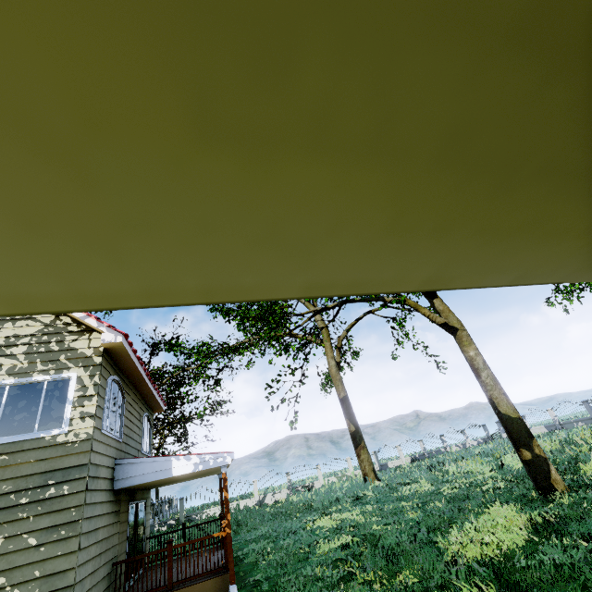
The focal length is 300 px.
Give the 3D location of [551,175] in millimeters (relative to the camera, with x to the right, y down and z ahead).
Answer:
(686, -324, 794)

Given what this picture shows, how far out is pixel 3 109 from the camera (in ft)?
1.40

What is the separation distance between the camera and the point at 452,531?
7.59 metres

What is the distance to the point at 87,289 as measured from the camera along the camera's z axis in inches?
31.4

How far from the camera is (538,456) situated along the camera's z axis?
31.2ft

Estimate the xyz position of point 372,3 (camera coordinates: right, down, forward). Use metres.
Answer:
(0.11, -0.41, 0.41)

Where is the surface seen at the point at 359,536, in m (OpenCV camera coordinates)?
(2.12, 8.05, 9.88)

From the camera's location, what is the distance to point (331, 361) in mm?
26578

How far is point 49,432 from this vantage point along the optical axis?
6.61 m

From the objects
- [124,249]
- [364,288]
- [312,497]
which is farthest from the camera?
[312,497]

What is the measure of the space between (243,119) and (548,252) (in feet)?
4.23

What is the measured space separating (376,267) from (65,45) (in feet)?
2.89

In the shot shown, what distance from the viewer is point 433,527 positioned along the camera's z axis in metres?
8.50

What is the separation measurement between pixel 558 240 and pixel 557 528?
883 cm

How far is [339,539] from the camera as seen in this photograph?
10.1 meters

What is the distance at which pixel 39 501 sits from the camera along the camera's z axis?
5.98 meters

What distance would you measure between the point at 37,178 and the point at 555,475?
44.1 ft

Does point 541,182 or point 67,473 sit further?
point 67,473

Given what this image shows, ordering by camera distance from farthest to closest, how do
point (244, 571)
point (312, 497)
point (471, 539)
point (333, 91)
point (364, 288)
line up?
point (312, 497)
point (244, 571)
point (471, 539)
point (364, 288)
point (333, 91)

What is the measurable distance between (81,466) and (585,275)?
28.6 ft

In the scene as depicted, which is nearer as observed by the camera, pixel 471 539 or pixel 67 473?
pixel 67 473

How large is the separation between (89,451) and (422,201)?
27.8ft

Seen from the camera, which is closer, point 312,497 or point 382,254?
point 382,254
